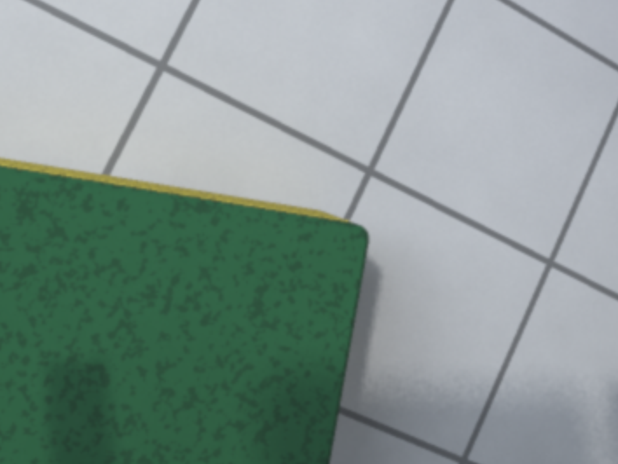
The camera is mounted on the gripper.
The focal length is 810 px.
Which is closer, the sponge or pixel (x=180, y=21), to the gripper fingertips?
the sponge
